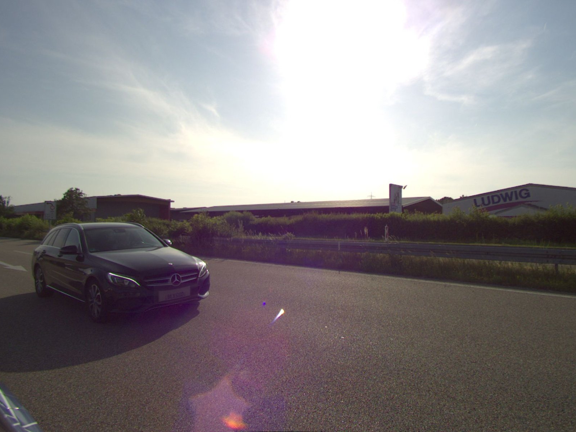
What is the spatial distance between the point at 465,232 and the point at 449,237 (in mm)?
1459

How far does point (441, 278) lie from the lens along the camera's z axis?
8670mm

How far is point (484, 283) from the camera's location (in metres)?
7.81

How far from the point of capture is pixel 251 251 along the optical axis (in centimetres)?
1436

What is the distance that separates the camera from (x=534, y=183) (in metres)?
43.6

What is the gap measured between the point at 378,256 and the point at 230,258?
19.1ft

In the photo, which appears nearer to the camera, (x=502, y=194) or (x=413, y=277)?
(x=413, y=277)

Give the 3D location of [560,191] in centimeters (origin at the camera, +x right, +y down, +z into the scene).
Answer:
(3162, -279, 4187)

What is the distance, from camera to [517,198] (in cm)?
4465

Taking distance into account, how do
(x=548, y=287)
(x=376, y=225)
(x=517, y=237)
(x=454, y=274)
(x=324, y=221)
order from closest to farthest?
(x=548, y=287) → (x=454, y=274) → (x=517, y=237) → (x=376, y=225) → (x=324, y=221)

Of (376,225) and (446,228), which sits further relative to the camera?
(376,225)

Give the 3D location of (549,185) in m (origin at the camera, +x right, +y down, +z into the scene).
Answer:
(30.89, -3.43, 42.54)

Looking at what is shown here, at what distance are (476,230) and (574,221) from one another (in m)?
6.26

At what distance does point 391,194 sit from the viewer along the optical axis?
145 ft

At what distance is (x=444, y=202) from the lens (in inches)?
1983

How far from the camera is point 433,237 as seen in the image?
103 feet

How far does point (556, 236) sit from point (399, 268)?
72.4 feet

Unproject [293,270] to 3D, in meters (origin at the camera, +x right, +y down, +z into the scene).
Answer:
(0.18, 1.54, 10.51)

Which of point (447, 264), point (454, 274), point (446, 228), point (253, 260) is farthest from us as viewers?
point (446, 228)

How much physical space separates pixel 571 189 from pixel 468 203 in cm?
1092

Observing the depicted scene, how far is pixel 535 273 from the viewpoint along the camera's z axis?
26.8ft

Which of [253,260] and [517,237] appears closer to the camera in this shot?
[253,260]

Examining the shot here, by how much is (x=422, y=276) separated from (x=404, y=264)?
2.92 feet
